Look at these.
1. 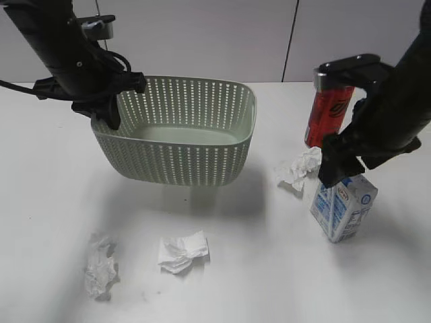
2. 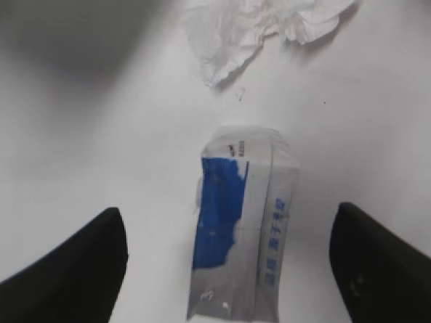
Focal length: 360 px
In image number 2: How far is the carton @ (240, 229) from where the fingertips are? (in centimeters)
1.4

